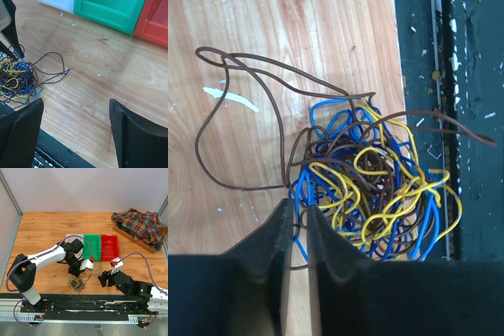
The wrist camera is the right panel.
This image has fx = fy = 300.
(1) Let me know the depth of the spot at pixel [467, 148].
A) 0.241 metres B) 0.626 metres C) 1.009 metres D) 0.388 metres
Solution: A
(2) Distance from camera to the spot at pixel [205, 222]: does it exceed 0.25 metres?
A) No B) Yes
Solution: A
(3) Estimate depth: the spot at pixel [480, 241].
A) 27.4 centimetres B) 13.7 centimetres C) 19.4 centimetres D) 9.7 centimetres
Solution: A
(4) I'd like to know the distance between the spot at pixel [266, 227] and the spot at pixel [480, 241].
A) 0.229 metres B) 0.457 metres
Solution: A
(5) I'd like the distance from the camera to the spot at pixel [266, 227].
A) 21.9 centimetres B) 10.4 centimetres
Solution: B
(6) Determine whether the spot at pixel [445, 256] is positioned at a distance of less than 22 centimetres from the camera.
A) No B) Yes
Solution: A
